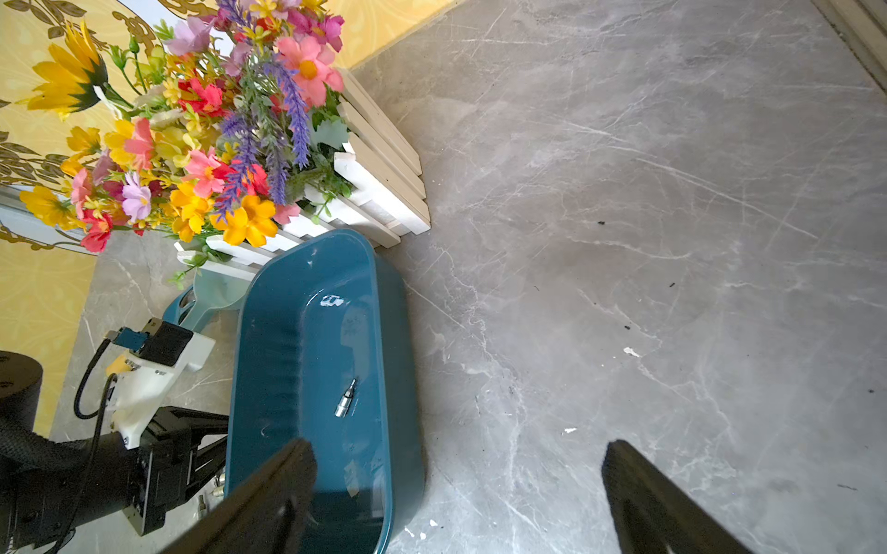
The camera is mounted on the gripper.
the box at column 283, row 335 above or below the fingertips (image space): above
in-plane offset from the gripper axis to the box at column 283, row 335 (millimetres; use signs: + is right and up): -187, -116
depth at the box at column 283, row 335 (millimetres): 339
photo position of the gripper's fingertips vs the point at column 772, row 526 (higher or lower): higher
